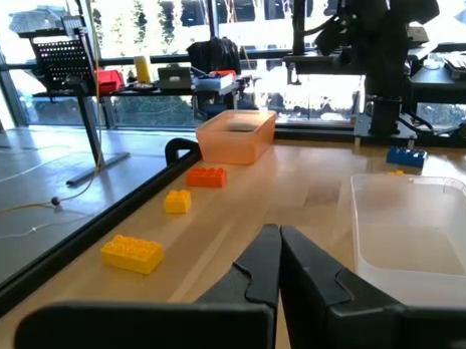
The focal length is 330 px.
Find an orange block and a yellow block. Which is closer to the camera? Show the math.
Orange block: at (204, 177), depth ≈ 56.4 cm
Yellow block: at (131, 254), depth ≈ 36.3 cm
Depths: 36.3 < 56.4
Closer: yellow block
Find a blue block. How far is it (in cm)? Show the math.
Location: (401, 155)
Opposite edges: (388, 154), (423, 159)
Apparent size = √((423 - 388)² + (159 - 154)²) = 35 px
Real size ≈ 6.2 cm
Distance from the camera = focal length × real size / apparent size = 330 × 6.2 / 35 = 58.5 cm
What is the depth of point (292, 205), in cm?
48.3
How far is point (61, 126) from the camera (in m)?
3.912
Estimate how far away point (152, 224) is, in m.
0.456
